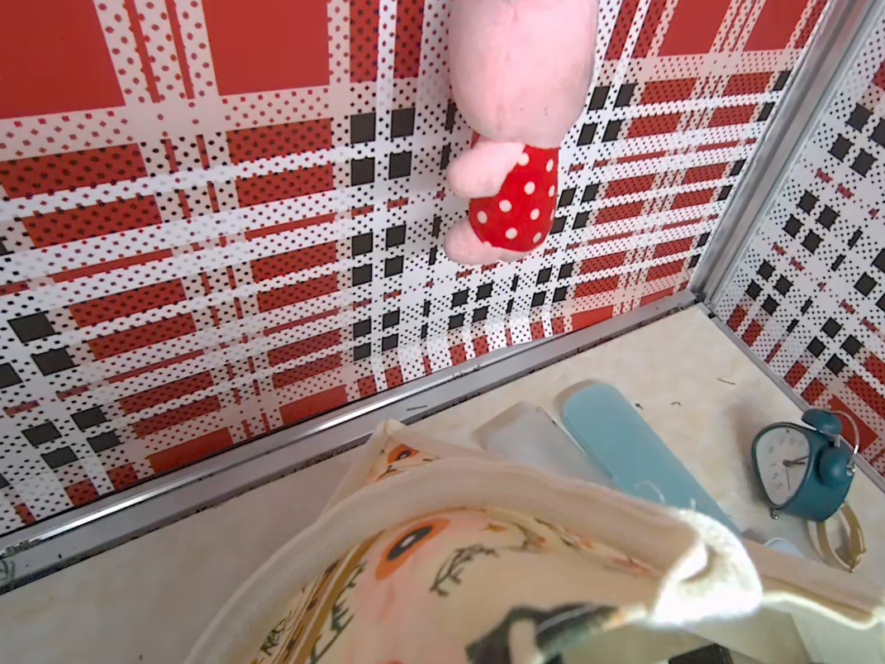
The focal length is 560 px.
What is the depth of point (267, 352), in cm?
50.1
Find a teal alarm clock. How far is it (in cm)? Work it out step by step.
Pixel: (799, 453)
Opposite edges: (762, 486), (852, 449)
Size in the image = √((852 − 762)² + (486 − 449)²) = 97 px
Actual size ≈ 9.0 cm
Depth = focal length × actual size ÷ size in the image = 560 × 9.0 ÷ 97 = 52.0 cm
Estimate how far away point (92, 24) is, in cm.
27.3
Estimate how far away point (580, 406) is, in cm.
60.2
